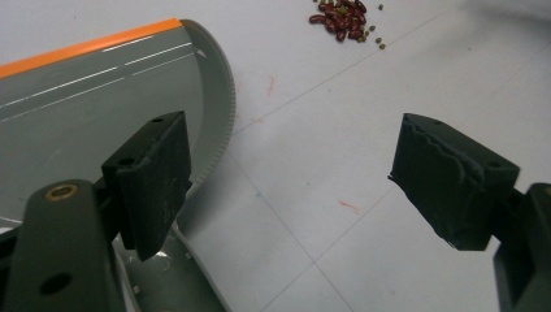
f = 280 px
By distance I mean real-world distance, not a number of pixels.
> Distance from pixel <421, 285> to pixel <415, 99>?
The distance is about 14.1 centimetres.
> which one closer to camera, pixel <269, 20> or pixel <105, 128>?
That would be pixel <105, 128>.
> Length of the straight line joining pixel <269, 20> and pixel <251, 267>?
Roughly 19.8 centimetres.
> From the camera's viewpoint, is pixel <251, 267> closer in than pixel <166, 52>? True or false?
True
> Report the point-to-point distance between pixel <64, 95> and pixel <105, 128>.
Approximately 3.7 centimetres.
